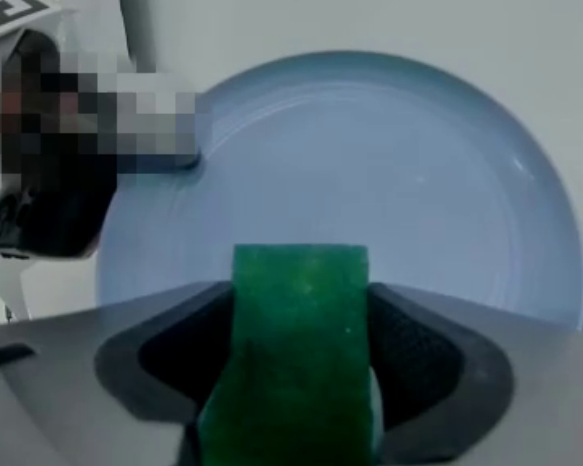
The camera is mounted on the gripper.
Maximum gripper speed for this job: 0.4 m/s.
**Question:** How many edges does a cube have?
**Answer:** Twelve edges

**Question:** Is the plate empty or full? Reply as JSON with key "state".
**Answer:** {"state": "empty"}

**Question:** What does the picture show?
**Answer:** It shows a gripper's view of a green object held in front of a blue plate on a light surface.

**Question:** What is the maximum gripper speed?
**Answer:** The maximum gripper speed is 0.4 m/s.

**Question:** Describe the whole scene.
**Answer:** A gripper at the bottom of the view holds a green, block-like object over a round blue plate on a pale surface. At the upper left is a dark object, partly hidden by pixelation, that overlaps the plate's edge. A bit of a black-and-white pattern shows in the top-left corner.

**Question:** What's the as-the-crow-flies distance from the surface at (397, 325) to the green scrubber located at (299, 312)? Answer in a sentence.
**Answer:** Taking depth into account, the surface at (397, 325) and the green scrubber located at (299, 312) are 1.4 inches apart.

